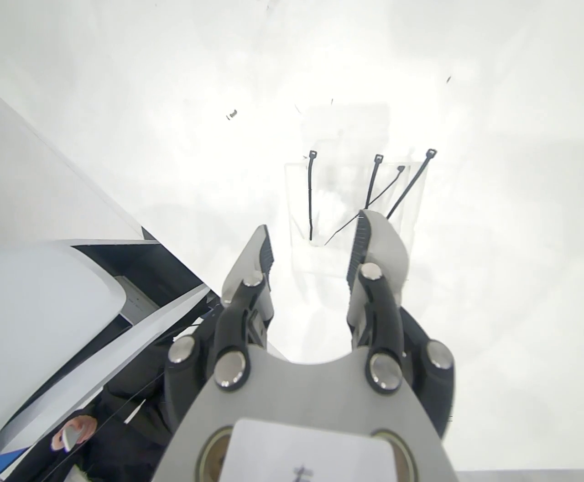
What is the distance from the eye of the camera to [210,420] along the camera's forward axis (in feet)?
0.161

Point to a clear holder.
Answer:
[319, 261]

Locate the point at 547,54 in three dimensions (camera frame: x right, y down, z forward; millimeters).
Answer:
(138, -99, 116)

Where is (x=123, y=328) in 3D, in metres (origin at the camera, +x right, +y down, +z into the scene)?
(-0.288, 0.160, 0.315)

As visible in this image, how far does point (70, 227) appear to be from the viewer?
5.157 ft

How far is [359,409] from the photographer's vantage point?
51 mm

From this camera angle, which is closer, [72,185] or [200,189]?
[200,189]

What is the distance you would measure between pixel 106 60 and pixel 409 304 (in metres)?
0.381

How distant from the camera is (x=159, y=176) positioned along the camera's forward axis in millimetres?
233

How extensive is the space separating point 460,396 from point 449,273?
0.164 meters

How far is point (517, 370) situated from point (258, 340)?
27.1 cm

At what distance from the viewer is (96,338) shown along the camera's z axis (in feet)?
0.927

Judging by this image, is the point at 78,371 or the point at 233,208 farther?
the point at 78,371

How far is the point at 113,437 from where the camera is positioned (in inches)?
27.81

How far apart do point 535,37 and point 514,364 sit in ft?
0.867

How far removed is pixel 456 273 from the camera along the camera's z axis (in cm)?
17.9

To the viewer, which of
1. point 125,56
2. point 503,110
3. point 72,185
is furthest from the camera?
point 72,185

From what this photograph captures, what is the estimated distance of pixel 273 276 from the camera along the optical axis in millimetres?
242
